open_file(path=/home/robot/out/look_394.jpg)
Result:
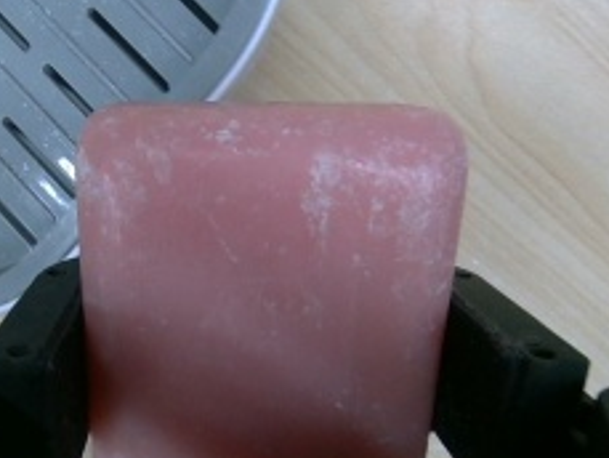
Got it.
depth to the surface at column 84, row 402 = 77 mm
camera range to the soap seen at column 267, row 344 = 76 mm
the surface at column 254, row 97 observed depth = 171 mm
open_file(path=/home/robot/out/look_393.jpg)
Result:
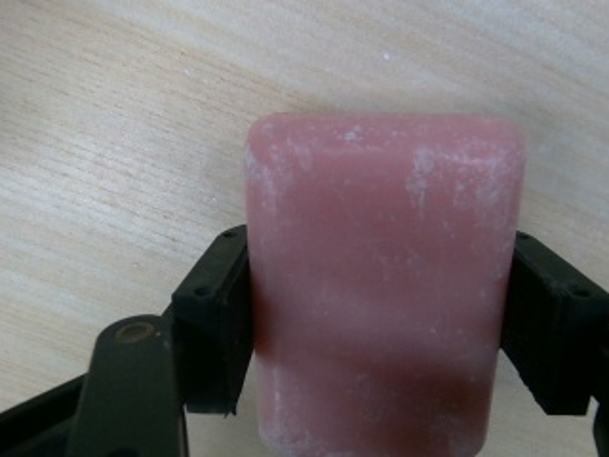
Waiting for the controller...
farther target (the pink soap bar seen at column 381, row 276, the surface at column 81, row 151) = the surface at column 81, row 151
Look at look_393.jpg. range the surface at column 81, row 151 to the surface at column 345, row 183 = 74 mm
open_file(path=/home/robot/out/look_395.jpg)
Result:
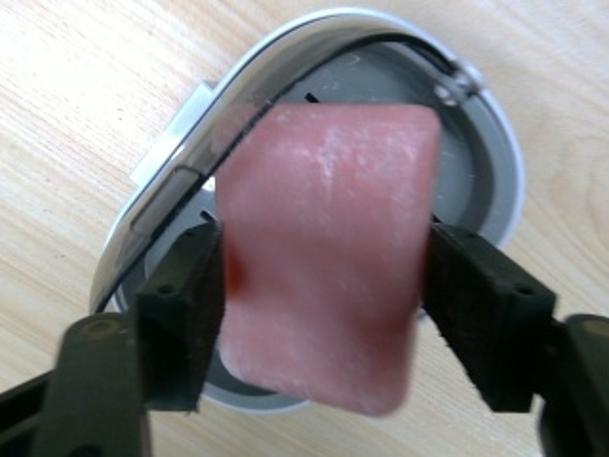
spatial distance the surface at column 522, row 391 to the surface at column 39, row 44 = 178 mm
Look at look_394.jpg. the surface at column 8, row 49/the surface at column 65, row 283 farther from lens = the surface at column 8, row 49
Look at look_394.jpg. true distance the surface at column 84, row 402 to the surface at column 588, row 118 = 165 mm
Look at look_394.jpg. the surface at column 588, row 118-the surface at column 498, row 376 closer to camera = the surface at column 498, row 376
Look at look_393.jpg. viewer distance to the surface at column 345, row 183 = 69 mm
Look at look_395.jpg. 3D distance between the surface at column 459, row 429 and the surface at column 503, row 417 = 21 mm
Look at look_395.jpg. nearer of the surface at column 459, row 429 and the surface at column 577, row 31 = the surface at column 577, row 31
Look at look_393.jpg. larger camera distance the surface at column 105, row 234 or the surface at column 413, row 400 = the surface at column 105, row 234
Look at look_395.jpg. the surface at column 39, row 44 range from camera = 144 mm
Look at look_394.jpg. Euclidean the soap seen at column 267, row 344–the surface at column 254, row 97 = 110 mm
